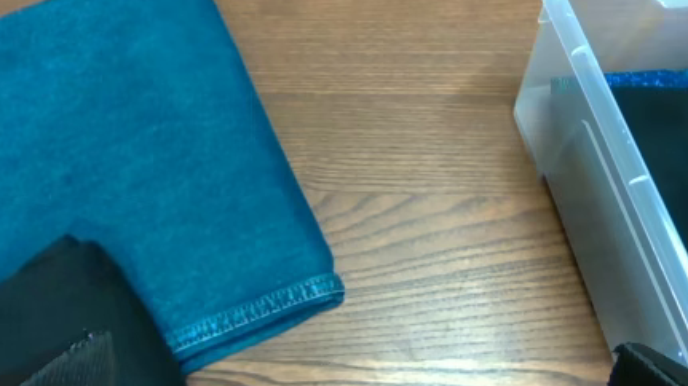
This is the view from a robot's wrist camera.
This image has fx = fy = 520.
Which is farther away in this picture, point x=510, y=362 or point x=77, y=318? point x=510, y=362
How far is point x=452, y=190 from where the picture was taken (cm)? Leave out the unit. 39.3
distance camera point x=187, y=152
(Unit: cm) Leave out the unit. 34.5
If I'm looking through this camera, how far away is point x=390, y=295 (cm)? Leave out the unit. 36.2
